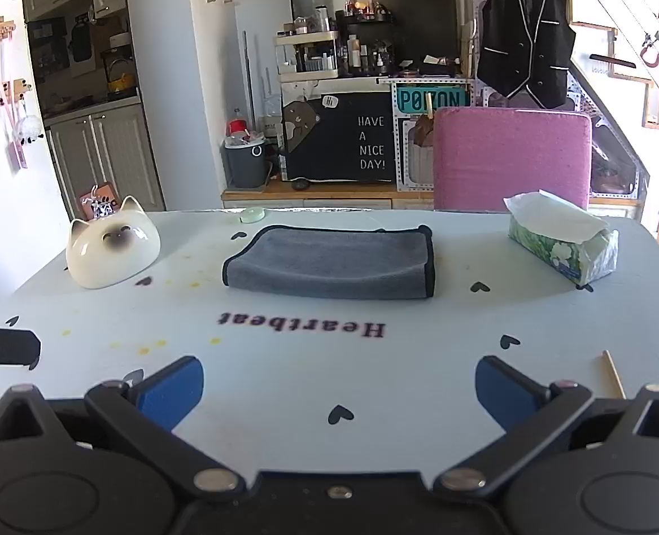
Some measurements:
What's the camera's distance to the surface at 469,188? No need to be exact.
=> Roughly 1.78 m.
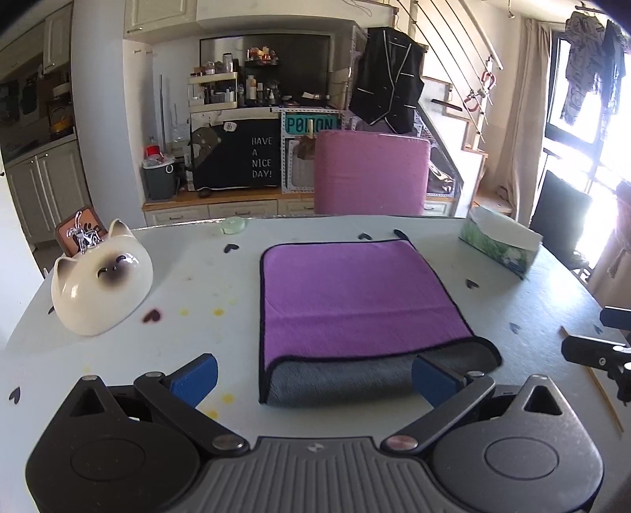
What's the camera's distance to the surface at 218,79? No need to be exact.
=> Roughly 1.43 m.
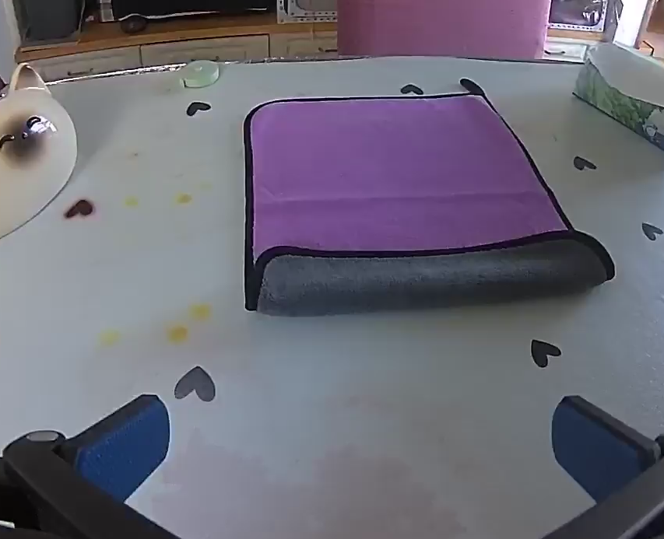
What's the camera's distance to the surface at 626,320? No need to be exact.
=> Roughly 0.43 m.
